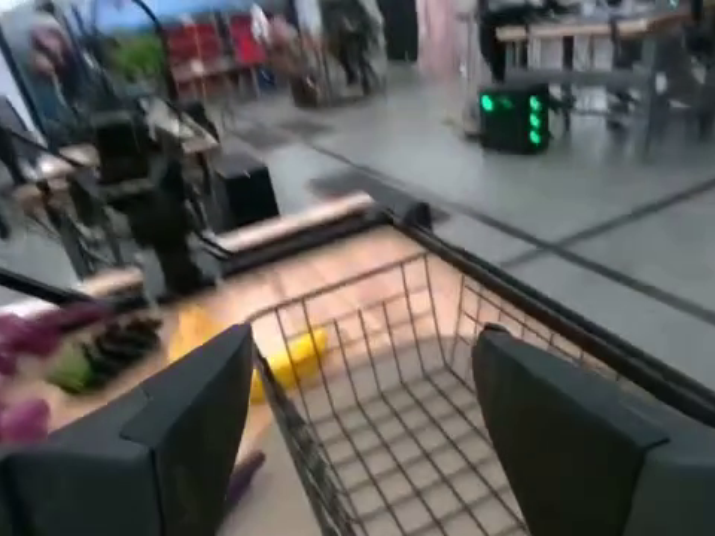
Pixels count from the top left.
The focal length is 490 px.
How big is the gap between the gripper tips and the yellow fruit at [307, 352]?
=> 16.9 in
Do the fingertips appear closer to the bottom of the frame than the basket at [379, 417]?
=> no
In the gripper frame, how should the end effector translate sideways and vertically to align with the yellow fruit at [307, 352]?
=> left 1.0 in and down 8.5 in
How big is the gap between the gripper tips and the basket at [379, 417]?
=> 14.7 in
